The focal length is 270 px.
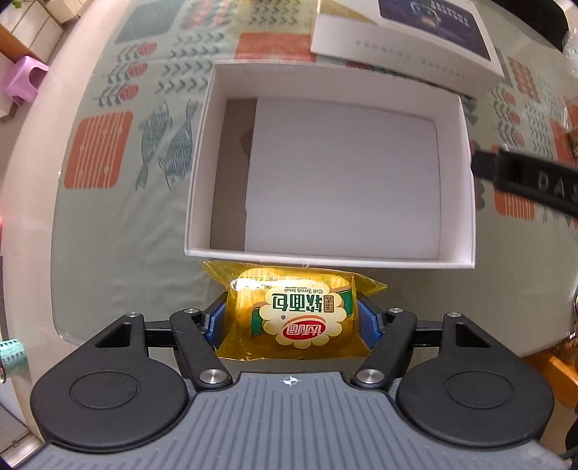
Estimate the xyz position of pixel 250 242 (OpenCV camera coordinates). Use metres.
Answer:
(-0.039, 0.009, 0.252)

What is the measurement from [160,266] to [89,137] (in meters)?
0.201

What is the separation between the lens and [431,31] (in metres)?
0.213

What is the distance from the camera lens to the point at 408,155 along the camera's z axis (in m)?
0.263

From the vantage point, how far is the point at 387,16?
8.30 inches

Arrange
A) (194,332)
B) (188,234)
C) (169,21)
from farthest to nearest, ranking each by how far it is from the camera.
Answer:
(169,21) → (188,234) → (194,332)

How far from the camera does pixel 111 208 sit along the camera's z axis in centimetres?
25.5

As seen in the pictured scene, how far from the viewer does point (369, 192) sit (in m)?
0.259

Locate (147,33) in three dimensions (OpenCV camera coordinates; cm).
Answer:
(-21.4, -29.4, 27.1)

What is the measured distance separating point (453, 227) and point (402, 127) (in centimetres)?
12.2

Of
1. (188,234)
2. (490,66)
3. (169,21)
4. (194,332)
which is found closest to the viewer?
(194,332)

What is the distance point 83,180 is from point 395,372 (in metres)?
0.359

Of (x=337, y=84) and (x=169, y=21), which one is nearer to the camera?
(x=337, y=84)

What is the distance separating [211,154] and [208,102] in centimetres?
5.1

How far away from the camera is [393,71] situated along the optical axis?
0.279 metres

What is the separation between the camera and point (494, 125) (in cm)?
28.5

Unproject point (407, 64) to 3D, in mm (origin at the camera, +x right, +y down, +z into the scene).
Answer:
(140, -204, 258)

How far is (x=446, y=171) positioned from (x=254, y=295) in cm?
24.2

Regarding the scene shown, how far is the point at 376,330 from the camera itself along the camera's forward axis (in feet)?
0.320

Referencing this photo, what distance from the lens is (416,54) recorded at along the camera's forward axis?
0.238 metres

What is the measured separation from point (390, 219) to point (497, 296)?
0.195 meters

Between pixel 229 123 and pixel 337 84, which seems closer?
pixel 337 84

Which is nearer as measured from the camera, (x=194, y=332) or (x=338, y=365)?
(x=194, y=332)
